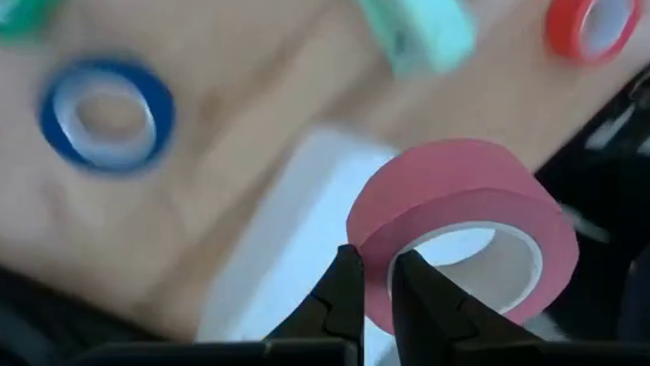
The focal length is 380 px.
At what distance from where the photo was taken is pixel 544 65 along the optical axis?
0.285 metres

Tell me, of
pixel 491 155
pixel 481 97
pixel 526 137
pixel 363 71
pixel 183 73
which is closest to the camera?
pixel 491 155

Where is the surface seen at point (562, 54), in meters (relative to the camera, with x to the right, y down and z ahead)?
(0.178, -0.096, 0.280)

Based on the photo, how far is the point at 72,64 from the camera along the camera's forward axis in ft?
0.671

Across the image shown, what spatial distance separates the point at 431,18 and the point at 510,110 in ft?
0.449

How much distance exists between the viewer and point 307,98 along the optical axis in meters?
0.247

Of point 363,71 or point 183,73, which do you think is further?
point 363,71

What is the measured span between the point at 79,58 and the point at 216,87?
0.227 feet

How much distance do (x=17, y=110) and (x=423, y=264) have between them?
0.228 metres

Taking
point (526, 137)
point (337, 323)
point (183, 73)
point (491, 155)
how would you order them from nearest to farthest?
point (337, 323), point (491, 155), point (183, 73), point (526, 137)

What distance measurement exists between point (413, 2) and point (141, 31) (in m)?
0.143

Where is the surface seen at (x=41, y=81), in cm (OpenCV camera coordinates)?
(-14.8, -5.3, 20.5)

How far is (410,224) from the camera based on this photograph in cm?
9.7

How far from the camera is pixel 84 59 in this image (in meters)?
0.205

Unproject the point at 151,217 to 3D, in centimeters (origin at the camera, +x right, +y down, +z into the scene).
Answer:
(-11.4, 2.3, 25.5)

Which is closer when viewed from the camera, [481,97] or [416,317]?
[416,317]

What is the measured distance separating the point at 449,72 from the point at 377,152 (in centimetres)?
7.5

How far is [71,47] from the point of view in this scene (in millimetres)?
201

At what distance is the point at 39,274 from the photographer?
0.250 meters

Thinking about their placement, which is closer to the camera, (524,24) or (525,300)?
(525,300)

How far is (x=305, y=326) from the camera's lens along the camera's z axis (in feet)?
0.202

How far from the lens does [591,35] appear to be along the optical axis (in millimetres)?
272

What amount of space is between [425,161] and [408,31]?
0.134m
